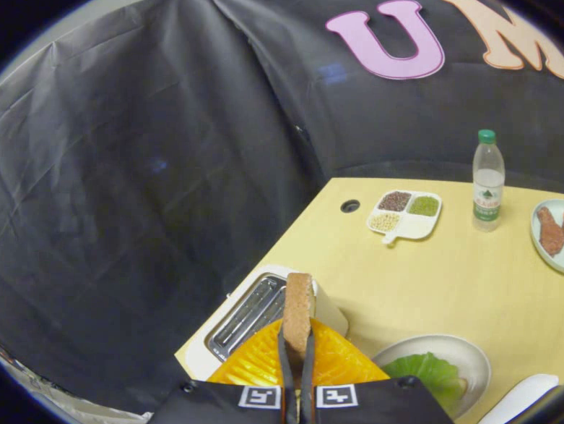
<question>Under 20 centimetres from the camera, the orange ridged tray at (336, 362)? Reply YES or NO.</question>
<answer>YES</answer>
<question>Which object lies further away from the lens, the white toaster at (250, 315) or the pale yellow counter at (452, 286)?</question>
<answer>pale yellow counter</answer>
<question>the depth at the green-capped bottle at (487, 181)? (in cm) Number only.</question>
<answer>27.6</answer>
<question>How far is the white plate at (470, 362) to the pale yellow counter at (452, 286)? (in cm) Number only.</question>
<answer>16.1</answer>
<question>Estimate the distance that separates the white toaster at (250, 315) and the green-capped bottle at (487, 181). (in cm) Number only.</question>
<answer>42.8</answer>
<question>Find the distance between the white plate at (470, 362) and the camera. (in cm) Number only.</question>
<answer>16.9</answer>
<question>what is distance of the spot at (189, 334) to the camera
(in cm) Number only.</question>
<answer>70.0</answer>
